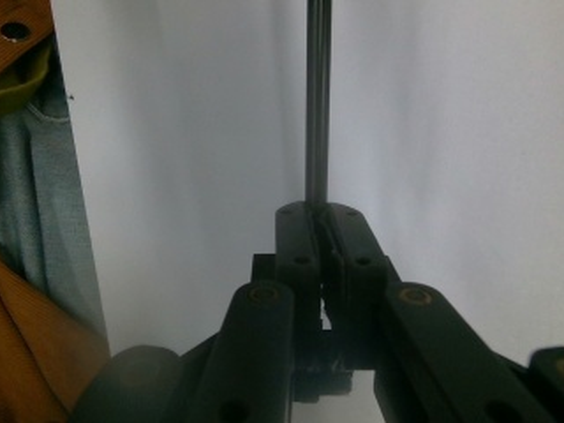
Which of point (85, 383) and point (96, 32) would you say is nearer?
point (96, 32)

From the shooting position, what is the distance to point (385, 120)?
14.7 cm

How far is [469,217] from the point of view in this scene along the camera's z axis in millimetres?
146

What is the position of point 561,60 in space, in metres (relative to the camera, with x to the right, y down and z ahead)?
(0.100, -0.054, 0.136)

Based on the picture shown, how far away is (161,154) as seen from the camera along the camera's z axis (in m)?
0.16

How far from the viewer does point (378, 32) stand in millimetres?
144

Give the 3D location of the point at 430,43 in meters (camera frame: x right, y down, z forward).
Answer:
(0.056, -0.063, 0.142)

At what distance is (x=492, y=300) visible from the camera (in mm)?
148

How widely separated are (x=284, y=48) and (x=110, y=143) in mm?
83

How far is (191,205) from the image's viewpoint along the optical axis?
162mm

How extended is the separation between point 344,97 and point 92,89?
0.10 meters

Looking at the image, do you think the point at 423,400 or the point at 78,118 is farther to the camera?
the point at 78,118

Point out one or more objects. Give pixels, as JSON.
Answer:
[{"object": "stick", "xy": [316, 106]}]

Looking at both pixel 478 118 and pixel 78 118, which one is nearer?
pixel 478 118

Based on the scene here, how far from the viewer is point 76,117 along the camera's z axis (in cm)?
16.3

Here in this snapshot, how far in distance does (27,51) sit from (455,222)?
0.26 metres

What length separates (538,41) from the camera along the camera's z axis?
137 millimetres
